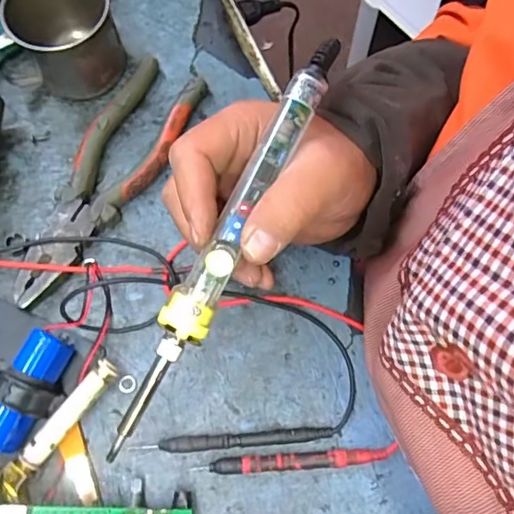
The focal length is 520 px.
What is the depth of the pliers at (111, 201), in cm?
35.5
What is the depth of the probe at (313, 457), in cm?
30.5
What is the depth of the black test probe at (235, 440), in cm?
30.9
